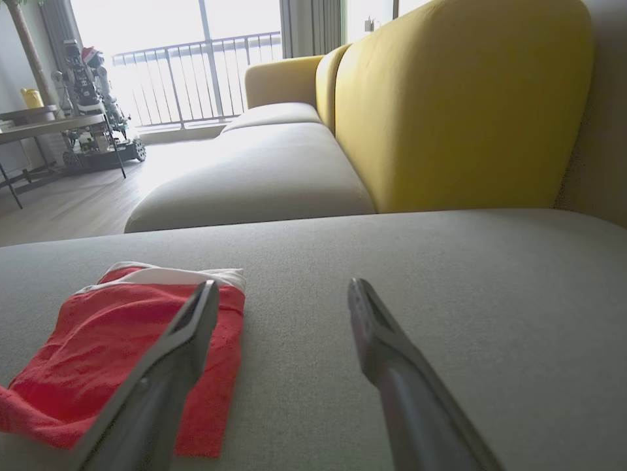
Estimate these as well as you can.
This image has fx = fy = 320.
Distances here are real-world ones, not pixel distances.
(1) Based on this photo, what's the distance between the point at [354, 161] and the point at [569, 334]?
Solution: 72 cm
(2) What distance is the point at [16, 326] from the camera at?
Solution: 28 cm
(3) what depth is the point at [354, 161] at
Solution: 91 cm
(4) Which one is deeper in the image, the point at [522, 171] or the point at [214, 19]?
Solution: the point at [214, 19]
(5) I want to know how far the point at [104, 296] is from the camera.
Solution: 25 cm
(6) Kindly provide the distance between the point at [16, 326] and the point at [147, 133].
Solution: 316 cm
(7) What's the range from the camera to the point at [147, 133]?
Solution: 295 cm
